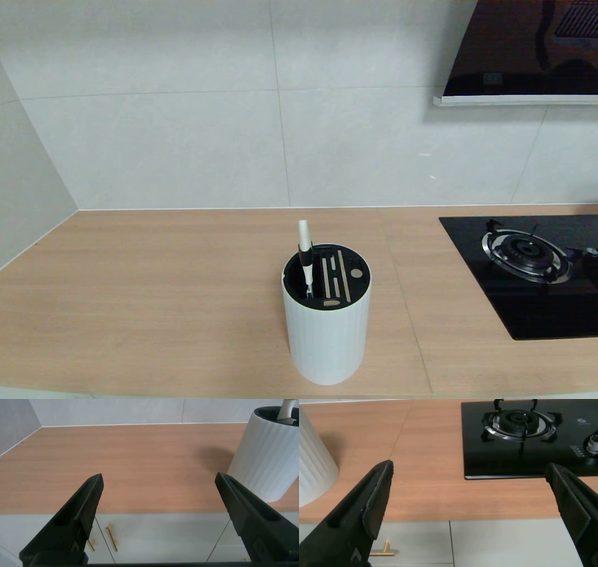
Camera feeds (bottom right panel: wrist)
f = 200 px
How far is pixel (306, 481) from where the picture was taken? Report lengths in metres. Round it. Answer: 0.42
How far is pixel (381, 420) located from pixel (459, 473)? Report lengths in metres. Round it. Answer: 0.35
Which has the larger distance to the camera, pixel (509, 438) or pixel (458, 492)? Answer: pixel (509, 438)
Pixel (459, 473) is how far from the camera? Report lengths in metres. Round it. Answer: 0.45
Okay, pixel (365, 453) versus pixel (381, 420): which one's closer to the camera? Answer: pixel (365, 453)
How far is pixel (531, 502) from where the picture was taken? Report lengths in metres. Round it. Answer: 0.39
